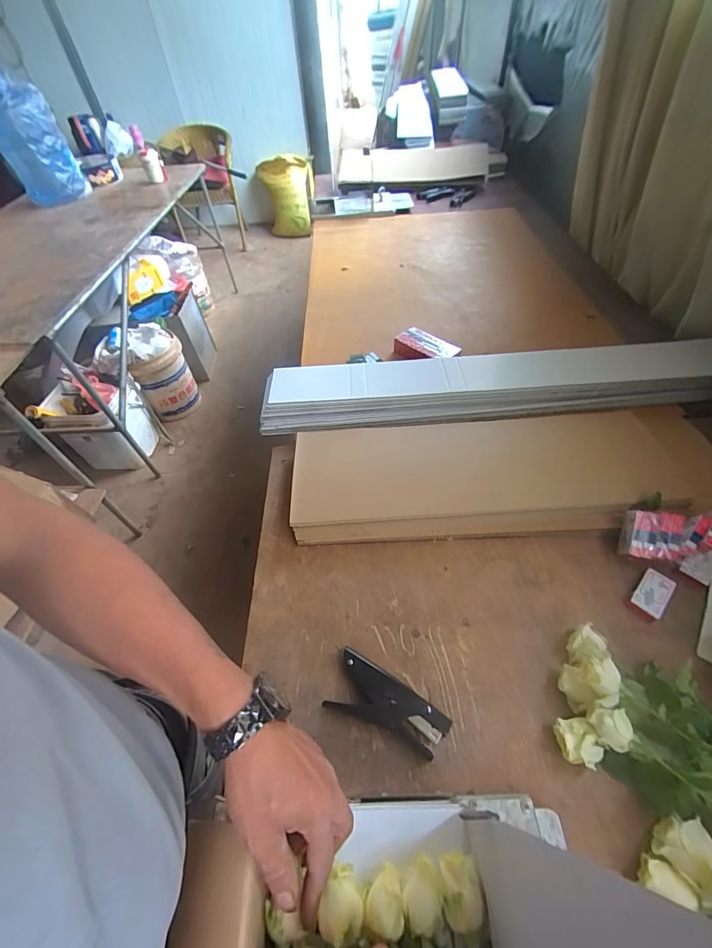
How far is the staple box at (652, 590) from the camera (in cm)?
54.9
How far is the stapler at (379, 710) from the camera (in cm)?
47.8
